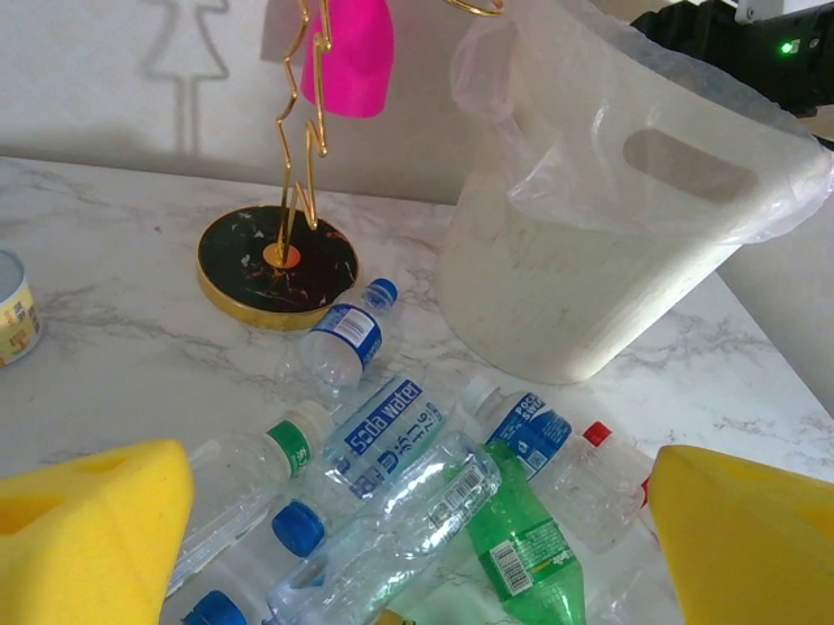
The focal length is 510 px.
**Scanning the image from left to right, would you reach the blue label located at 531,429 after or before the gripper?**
after

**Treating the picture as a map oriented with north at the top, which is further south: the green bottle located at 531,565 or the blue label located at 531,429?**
the green bottle

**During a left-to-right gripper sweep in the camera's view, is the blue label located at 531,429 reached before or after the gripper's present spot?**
after

